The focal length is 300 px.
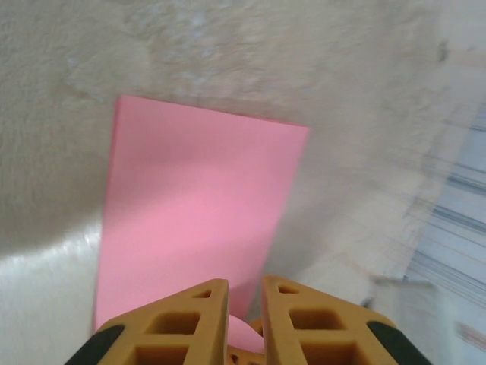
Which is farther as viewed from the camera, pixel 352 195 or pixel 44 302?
pixel 352 195

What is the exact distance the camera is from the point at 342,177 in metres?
0.22

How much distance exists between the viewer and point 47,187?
0.08m

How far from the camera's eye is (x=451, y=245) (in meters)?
0.61

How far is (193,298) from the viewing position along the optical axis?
0.247ft

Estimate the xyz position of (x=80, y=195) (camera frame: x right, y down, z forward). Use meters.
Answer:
(-0.049, 0.004, 0.090)

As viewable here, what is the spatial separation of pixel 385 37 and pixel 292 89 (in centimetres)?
9.2

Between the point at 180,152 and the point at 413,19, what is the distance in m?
0.20

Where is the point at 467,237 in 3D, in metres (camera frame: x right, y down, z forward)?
(0.455, 0.113, 0.583)

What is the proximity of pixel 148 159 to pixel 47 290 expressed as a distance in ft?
0.17

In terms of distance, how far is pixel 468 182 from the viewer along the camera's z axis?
22.23 inches

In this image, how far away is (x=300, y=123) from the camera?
6.14 inches

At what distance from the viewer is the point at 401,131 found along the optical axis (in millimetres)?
273

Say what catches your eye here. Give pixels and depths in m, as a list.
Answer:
- table [69,68]: 0.076 m

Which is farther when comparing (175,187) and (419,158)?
(419,158)

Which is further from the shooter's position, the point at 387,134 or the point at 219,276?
the point at 387,134

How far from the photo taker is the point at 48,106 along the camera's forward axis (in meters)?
0.07

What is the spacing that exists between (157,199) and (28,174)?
4.2 centimetres
